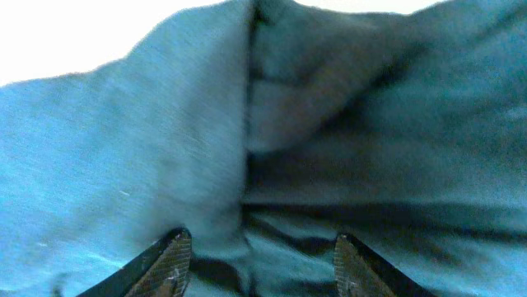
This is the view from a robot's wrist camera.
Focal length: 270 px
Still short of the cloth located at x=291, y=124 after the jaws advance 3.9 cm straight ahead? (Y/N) N
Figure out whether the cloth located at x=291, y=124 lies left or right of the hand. right
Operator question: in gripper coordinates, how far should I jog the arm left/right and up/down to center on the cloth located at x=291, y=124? right 1.1 cm / up 3.6 cm
